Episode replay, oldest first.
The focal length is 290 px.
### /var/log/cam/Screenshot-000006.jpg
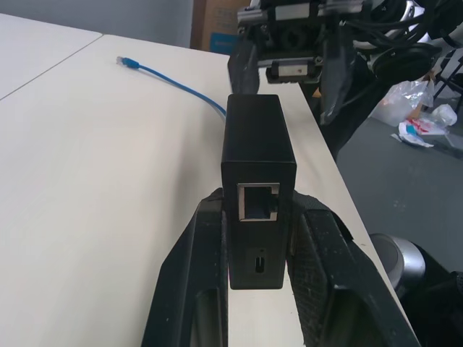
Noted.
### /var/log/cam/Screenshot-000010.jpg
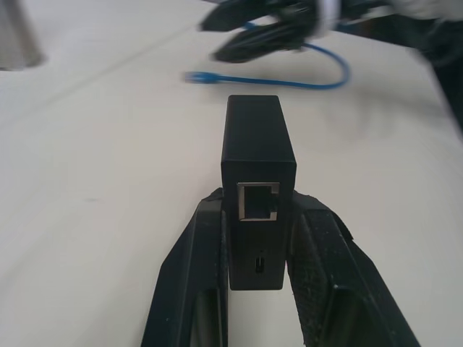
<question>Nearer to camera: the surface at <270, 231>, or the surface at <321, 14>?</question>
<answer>the surface at <270, 231></answer>
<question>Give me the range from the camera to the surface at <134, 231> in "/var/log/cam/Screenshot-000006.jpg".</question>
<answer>21.0 centimetres</answer>
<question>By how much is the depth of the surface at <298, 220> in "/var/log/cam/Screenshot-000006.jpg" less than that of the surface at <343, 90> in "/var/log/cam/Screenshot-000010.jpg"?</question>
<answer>26.4 centimetres</answer>
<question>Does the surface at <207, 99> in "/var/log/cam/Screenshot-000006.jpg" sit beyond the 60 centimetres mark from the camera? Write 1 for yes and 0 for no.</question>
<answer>0</answer>
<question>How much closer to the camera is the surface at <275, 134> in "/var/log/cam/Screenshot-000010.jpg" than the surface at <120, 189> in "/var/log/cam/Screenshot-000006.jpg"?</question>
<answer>15.5 centimetres</answer>
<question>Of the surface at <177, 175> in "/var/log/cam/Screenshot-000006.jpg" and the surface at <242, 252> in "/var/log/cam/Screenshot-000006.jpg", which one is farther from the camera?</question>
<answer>the surface at <177, 175> in "/var/log/cam/Screenshot-000006.jpg"</answer>
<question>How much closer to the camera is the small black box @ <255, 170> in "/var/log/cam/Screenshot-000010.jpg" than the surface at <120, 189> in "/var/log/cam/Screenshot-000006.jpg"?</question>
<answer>16.5 centimetres</answer>
